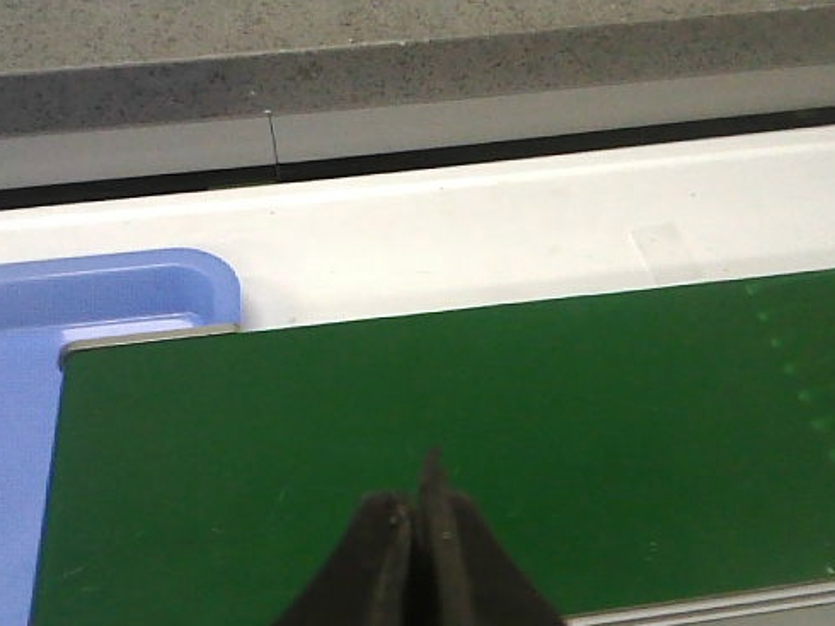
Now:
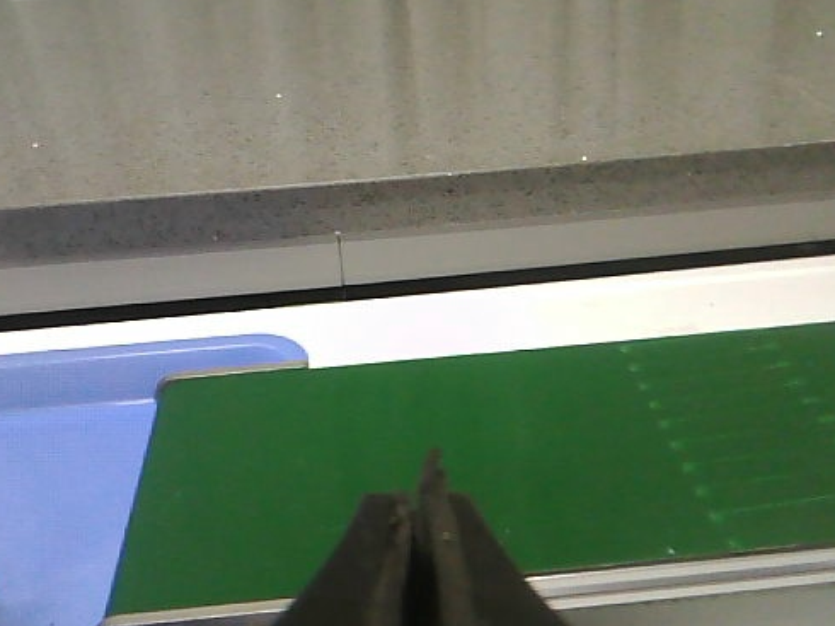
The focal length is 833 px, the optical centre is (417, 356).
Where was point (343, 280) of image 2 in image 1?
[276, 158]
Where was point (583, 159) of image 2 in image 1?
[563, 23]
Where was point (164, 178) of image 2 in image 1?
[46, 40]
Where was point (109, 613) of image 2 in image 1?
out of view
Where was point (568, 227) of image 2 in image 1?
[540, 102]
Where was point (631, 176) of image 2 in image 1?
[618, 44]
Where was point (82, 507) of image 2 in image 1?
out of view
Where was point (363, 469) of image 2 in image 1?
[310, 478]
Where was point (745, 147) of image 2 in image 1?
[754, 9]
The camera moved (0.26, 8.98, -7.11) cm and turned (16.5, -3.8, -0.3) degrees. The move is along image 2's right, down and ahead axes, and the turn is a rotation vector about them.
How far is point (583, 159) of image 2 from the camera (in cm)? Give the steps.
Same point in image 1: (563, 23)
Lens distortion: small
Without the rotation = (563, 23) rotated by (-16.5, 3.8, 0.3) degrees = (610, 277)
Parallax in y = 277 - 159 = 118 px
Pixels from centre = 277 - 356 = -79 px
Depth = (focal length · move down - pixels from centre · move ahead) / parallax = (833 · 8.98 - (-79) · (-7.11)) / 118 = (7480.34 - 561.69) / 118 = 6918.65 / 118 = 58.6 cm
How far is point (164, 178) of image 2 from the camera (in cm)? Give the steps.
Same point in image 1: (46, 40)
Lens distortion: small
Without the rotation = (46, 40) rotated by (-16.5, 3.8, 0.3) degrees = (132, 297)
Parallax in y = 297 - 178 = 119 px
Pixels from centre = 297 - 356 = -59 px
Depth = (focal length · move down - pixels from centre · move ahead) / parallax = (833 · 8.98 - (-59) · (-7.11)) / 119 = (7480.34 - 419.49) / 119 = 7060.85 / 119 = 59.3 cm
